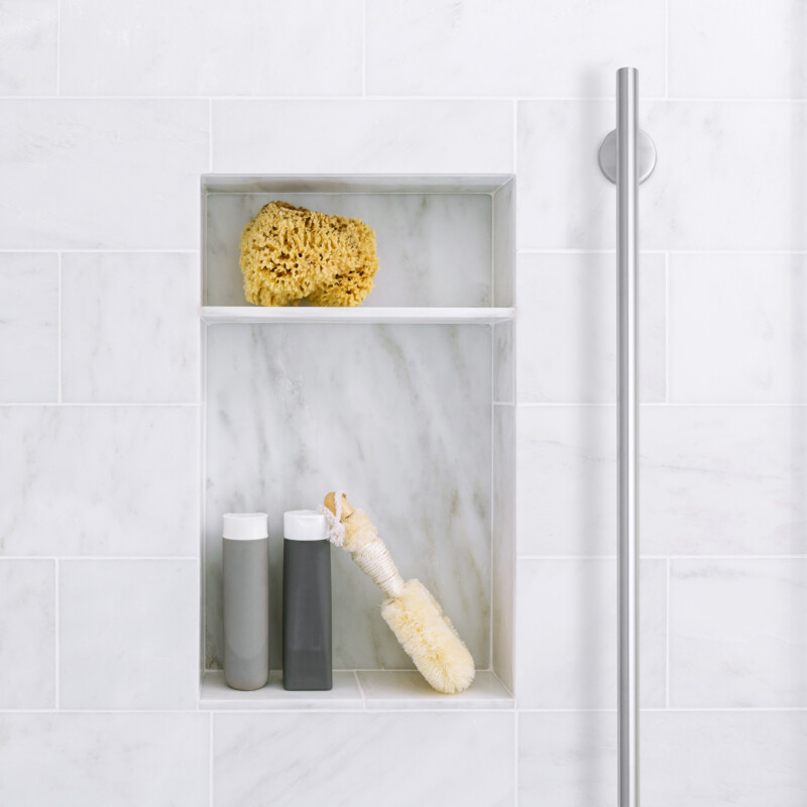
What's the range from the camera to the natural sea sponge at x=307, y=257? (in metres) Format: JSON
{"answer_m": 1.25}

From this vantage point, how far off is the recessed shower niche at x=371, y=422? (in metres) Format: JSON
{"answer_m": 1.37}

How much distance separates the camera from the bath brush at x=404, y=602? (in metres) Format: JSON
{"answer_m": 1.29}

